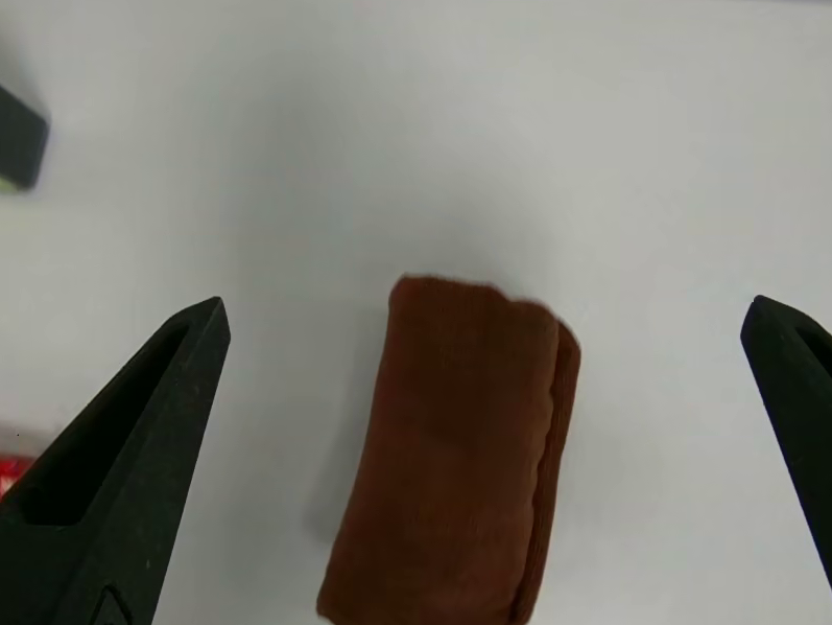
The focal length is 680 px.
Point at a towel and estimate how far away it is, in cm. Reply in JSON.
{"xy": [452, 465], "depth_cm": 22.6}
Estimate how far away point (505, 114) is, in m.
0.304
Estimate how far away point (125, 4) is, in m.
0.310
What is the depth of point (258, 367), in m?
0.293
